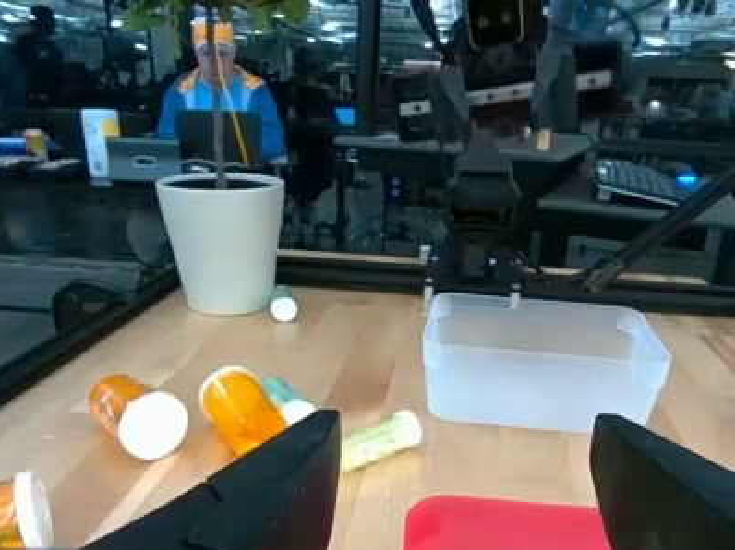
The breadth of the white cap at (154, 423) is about 5cm.
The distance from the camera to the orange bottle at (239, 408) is 42cm.
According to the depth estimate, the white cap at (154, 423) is 40cm from the camera.
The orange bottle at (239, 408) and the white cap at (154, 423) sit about 6cm from each other.
